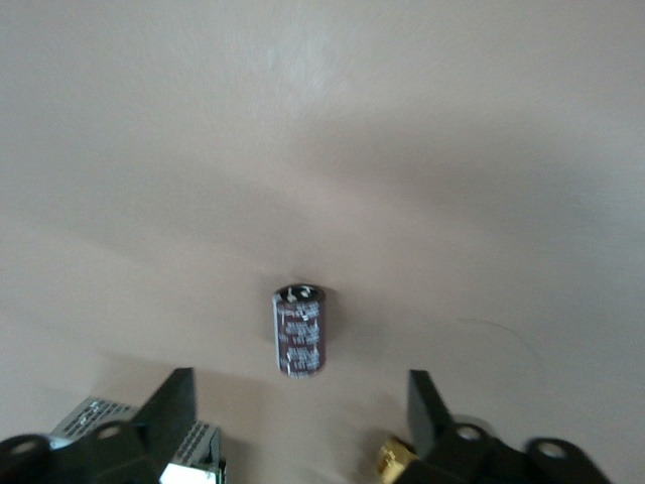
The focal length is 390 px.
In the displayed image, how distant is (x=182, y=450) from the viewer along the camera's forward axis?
0.263 metres

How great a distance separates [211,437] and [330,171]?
0.204 m

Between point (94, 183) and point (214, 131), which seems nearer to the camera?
point (214, 131)

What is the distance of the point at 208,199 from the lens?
0.767 feet

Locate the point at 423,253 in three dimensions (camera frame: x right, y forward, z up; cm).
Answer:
(5.6, 22.3, -0.4)

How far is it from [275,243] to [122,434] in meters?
0.141

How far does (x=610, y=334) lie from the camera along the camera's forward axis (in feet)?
0.722

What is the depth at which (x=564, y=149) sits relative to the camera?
0.195m

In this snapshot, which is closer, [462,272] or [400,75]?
[400,75]

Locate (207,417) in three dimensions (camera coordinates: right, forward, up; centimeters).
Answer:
(-8.7, 28.6, -12.6)

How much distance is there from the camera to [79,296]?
0.890ft

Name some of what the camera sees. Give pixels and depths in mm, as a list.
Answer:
- dark capacitor (299,330): 220 mm

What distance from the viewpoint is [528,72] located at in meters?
0.187

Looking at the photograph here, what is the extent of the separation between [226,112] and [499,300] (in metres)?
0.188

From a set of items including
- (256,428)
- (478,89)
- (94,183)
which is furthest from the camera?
(256,428)

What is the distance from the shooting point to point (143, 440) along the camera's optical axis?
115 mm

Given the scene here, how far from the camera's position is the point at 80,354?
0.942ft

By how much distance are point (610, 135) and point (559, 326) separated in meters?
0.106
